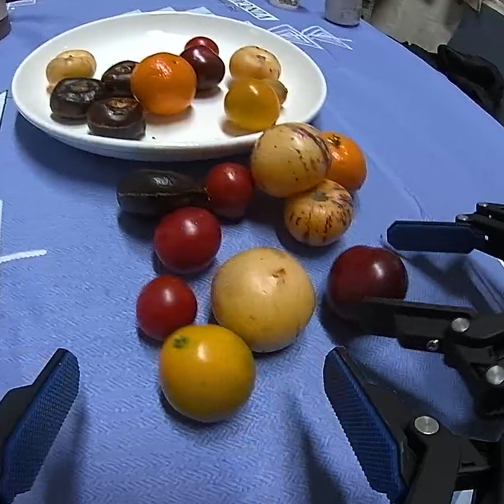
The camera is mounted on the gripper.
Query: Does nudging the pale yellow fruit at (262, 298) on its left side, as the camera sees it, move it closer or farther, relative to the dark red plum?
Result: Closer
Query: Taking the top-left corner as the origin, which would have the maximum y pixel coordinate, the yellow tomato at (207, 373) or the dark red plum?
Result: The yellow tomato
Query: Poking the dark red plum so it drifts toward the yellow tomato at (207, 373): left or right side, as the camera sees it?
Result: Right
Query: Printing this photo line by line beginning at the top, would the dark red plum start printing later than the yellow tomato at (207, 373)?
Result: No
